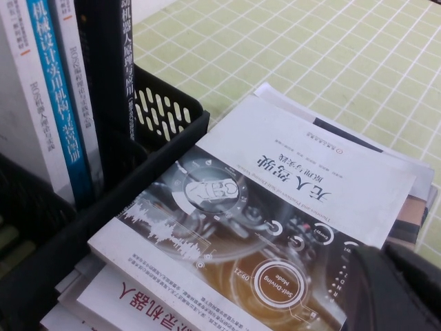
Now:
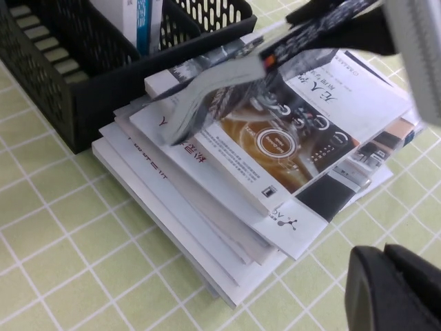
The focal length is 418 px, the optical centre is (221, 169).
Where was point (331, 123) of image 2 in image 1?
[335, 231]
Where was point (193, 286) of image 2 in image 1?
out of view
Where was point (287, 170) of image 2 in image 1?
[306, 324]
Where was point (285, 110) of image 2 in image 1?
[276, 228]
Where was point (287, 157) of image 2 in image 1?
[299, 302]
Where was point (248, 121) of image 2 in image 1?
[235, 258]
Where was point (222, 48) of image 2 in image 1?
[178, 164]
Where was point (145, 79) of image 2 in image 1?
[89, 242]
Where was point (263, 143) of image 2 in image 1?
[263, 289]
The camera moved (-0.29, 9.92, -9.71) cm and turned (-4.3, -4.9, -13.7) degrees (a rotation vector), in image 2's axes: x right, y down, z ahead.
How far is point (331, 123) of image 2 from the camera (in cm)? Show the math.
Same point in image 1: (335, 231)
Lens distortion: small
Corrected for the turn = (335, 231) rotated by (4.3, 4.9, 13.7) degrees = (358, 231)
Parallax in y = 231 - 123 = 108 px
Pixels from centre = 231 - 169 = 62 px
Depth = (focal length * move down - pixels from centre * move ahead) / parallax = (418 * 9.92 - 62 * (-9.71)) / 108 = (4146.56 - (-602.02)) / 108 = 4748.58 / 108 = 44.0 cm
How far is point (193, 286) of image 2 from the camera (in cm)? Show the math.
Same point in image 1: out of view, so can't triangulate
Estimated depth ≈ 40.8 cm
